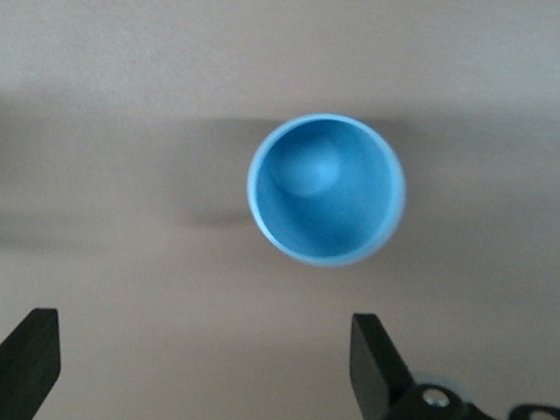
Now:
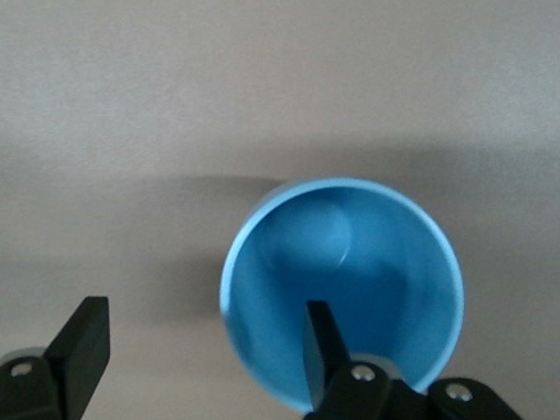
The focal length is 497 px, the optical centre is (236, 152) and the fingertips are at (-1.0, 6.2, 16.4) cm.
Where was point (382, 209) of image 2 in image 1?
[357, 140]
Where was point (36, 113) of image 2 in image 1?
[106, 71]
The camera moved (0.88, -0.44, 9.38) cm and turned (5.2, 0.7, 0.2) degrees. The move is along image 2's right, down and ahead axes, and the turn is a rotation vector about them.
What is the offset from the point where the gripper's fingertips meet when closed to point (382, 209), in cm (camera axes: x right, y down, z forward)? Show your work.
Match in image 1: (357, 140)
Lens distortion: small
Corrected for the turn = (357, 140) rotated by (-5.2, -0.7, -0.2) degrees = (351, 185)
Parallax in x = 351 - 382 = -31 px
Pixels from centre = 351 - 236 = 115 px
Depth = (focal length * move right - pixels from centre * move ahead) / parallax = (497 * 0.88 - 115 * 9.38) / (-31) = (437.36 - 1078.7) / (-31) = -641.34 / (-31) = 20.7 cm
Right of the camera = (x - centre x) * depth / focal length = (382 - 236) * 20.7 / 497 = 6.1 cm
Down from the camera = (y - centre y) * depth / focal length = (209 - 152) * 20.7 / 497 = 2.4 cm
Offset = (right, down, depth) - fingertips = (6.1, 2.4, 20.7) - (-1.0, 6.2, 16.4) = (7.1, -3.8, 4.3) cm
If I closed now, would that point be between the fingertips? no
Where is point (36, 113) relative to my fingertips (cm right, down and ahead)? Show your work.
Match in image 1: (106, 71)
Lens distortion: small
Corrected for the turn = (106, 71) rotated by (-5.2, -0.7, -0.2) degrees = (101, 117)
Parallax in x = 101 - 36 = 65 px
Pixels from centre = 101 - 236 = -135 px
Depth = (focal length * move right - pixels from centre * move ahead) / parallax = (497 * 0.88 - (-135) * 9.38) / 65 = (437.36 - (-1266.3)) / 65 = 1703.66 / 65 = 26.2 cm
Right of the camera = (x - centre x) * depth / focal length = (36 - 236) * 26.2 / 497 = -10.5 cm
Down from the camera = (y - centre y) * depth / focal length = (113 - 152) * 26.2 / 497 = -2.1 cm
Offset = (right, down, depth) - fingertips = (-10.5, -2.1, 26.2) - (-1.0, 6.2, 16.4) = (-9.5, -8.3, 9.8) cm
If I closed now, would that point be between the fingertips? no
